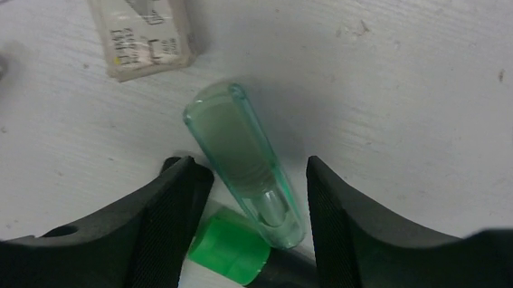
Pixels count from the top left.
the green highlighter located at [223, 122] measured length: 83 mm
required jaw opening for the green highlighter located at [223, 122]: 25 mm
